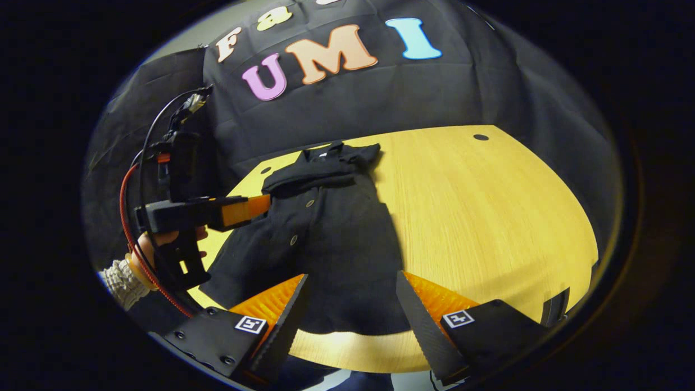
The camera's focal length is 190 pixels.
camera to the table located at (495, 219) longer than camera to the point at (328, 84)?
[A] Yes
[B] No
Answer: [B]
